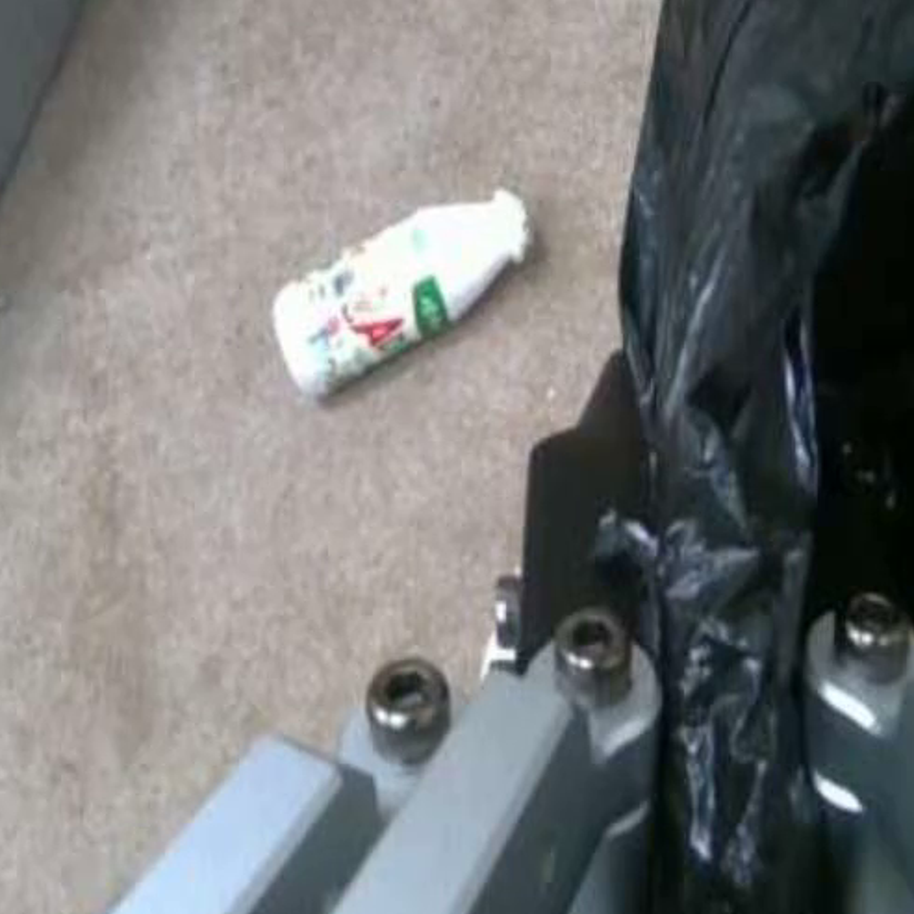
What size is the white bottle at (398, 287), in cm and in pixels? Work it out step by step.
True size ≈ 14.3 cm
Opposite edges: (284, 351), (525, 218)
Size in pixels = √((525 - 284)² + (351 - 218)²) = 275 px
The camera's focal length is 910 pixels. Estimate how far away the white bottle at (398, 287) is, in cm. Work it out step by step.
Depth = focal length · true size / size in pixels = 910 · 14.3 / 275 = 47.3 cm
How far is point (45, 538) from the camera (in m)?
0.520
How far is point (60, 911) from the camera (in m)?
0.430
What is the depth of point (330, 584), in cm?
47.7
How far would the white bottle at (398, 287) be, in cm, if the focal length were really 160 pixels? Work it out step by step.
Depth = focal length · true size / size in pixels = 160 · 14.3 / 275 = 8.3 cm
